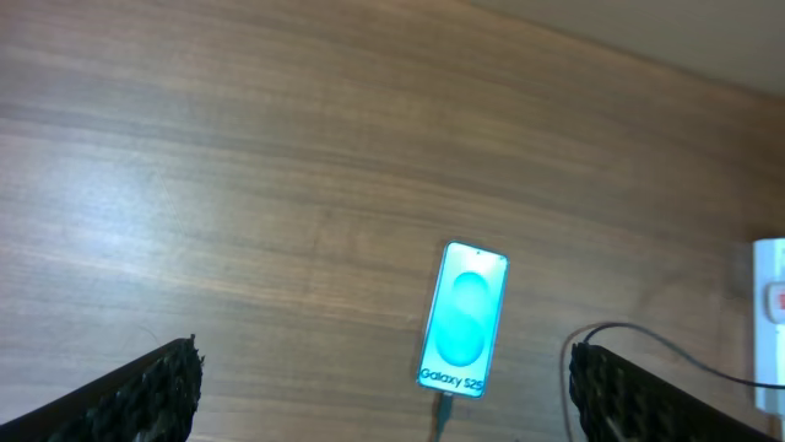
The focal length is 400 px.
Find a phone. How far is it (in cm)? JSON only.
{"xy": [461, 329], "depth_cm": 40.1}
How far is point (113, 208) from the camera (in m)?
0.365
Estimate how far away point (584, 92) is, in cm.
49.3
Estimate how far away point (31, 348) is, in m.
0.333
